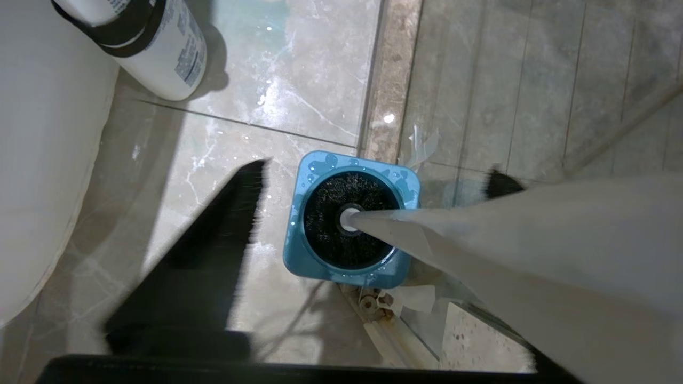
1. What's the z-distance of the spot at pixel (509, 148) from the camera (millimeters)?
It's roughly 469 mm from the lens.
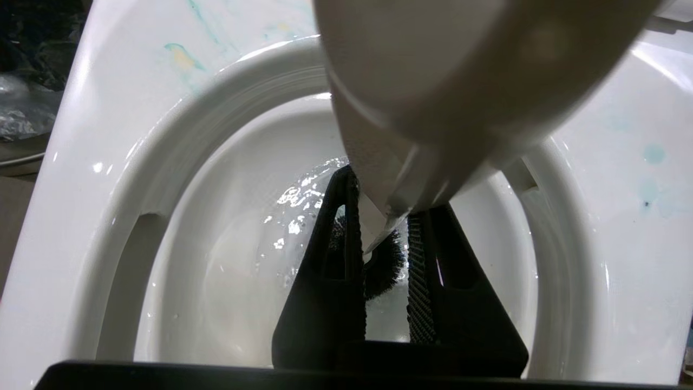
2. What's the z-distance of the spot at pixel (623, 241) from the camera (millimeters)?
It's roughly 204 mm from the lens.
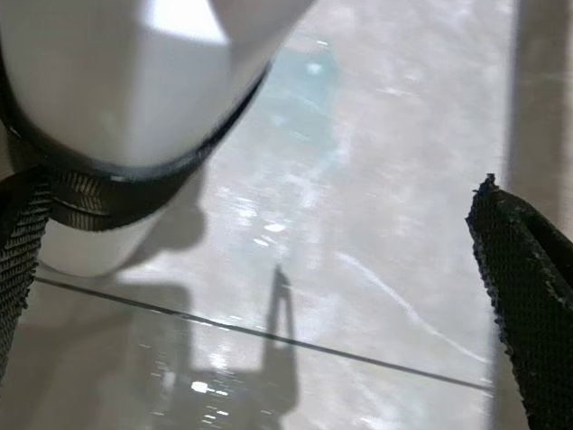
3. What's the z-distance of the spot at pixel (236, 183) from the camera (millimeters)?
It's roughly 318 mm from the lens.
